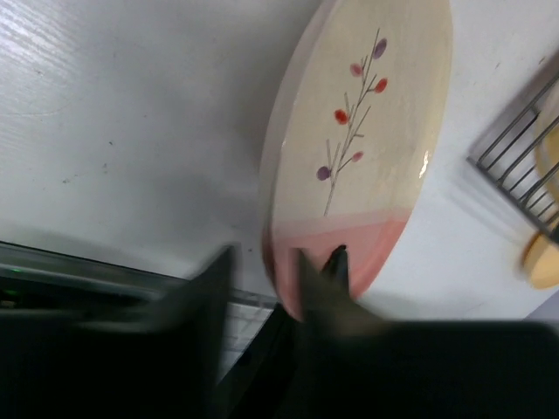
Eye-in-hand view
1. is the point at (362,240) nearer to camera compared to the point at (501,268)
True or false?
true
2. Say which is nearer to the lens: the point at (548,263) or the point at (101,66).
the point at (101,66)
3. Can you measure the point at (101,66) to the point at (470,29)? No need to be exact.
0.25 m
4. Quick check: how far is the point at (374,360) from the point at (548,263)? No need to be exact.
0.65 m
